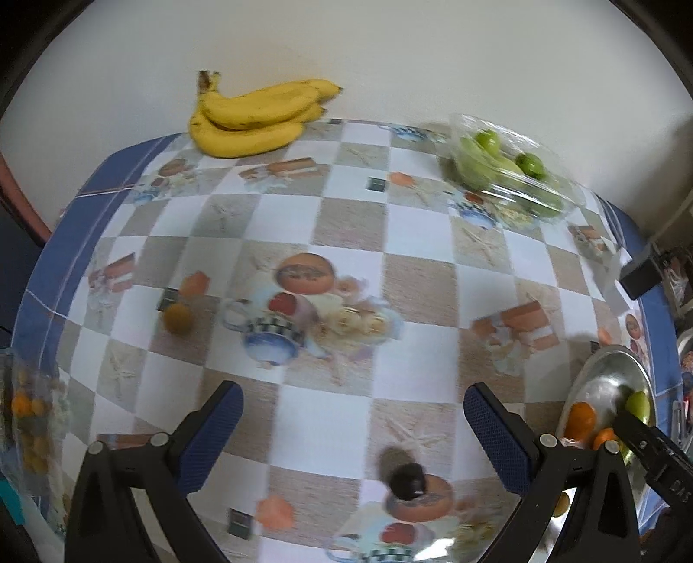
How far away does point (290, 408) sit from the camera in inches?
7.06

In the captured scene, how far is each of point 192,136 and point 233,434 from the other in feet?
1.23

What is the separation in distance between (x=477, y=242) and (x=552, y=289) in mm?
104

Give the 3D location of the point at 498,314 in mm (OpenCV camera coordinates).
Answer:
(132, 8, 214)

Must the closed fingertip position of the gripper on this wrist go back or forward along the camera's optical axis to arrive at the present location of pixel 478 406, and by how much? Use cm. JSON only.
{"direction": "back", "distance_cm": 3.6}

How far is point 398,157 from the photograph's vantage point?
0.30 meters

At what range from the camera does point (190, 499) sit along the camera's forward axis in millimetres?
139

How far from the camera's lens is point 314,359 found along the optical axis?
0.640ft

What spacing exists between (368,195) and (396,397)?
0.20 meters

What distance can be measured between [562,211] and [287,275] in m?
0.34

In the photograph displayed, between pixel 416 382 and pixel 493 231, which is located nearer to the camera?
pixel 416 382

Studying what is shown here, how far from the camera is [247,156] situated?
0.982 feet

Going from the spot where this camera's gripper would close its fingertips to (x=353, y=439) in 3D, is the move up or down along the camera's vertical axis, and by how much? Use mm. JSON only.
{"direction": "down", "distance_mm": 61}

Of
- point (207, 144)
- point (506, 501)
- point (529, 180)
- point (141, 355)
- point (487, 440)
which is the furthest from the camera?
point (207, 144)

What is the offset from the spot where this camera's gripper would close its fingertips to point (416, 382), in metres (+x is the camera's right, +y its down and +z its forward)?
(0.049, 0.023, 0.060)

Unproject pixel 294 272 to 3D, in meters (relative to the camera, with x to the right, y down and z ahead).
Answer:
(-0.049, -0.028, 0.224)

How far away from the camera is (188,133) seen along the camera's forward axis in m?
0.34

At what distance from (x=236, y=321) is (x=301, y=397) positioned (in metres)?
0.08

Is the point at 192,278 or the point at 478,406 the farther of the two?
the point at 192,278

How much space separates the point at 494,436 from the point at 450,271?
0.17m

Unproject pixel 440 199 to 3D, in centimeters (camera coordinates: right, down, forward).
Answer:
(9.8, -11.7, 26.8)

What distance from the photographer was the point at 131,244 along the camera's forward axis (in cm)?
23.5

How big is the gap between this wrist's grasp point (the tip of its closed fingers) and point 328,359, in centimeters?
6.7

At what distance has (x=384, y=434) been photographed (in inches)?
6.85

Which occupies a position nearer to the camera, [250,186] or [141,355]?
[141,355]

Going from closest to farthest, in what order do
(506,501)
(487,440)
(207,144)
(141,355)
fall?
1. (487,440)
2. (506,501)
3. (141,355)
4. (207,144)

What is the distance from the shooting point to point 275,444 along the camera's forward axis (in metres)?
0.17
